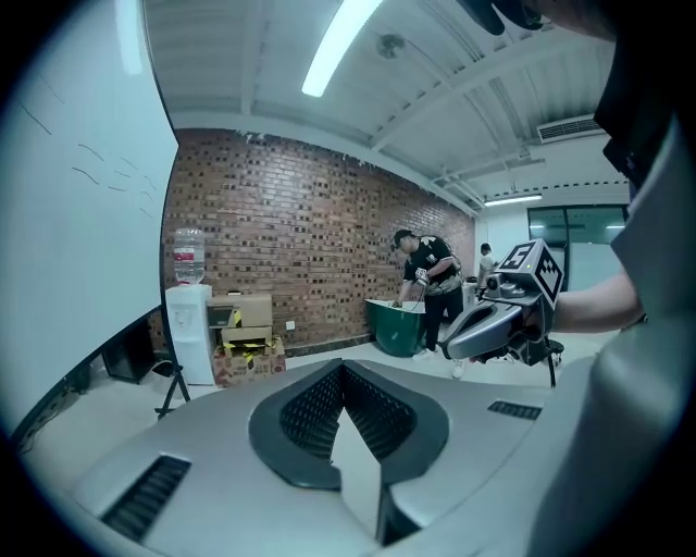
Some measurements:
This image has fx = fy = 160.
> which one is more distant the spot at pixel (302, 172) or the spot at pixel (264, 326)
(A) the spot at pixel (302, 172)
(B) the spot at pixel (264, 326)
A
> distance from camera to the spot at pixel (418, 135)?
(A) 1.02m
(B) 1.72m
B
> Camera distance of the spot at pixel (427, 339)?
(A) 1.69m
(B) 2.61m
A
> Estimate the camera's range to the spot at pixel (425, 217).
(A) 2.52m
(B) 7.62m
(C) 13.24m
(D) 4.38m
A
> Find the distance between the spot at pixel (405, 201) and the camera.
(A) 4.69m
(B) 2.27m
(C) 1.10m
B
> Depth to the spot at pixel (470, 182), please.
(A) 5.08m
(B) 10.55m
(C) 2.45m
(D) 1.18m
C
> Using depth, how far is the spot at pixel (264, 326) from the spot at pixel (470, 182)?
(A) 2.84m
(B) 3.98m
B
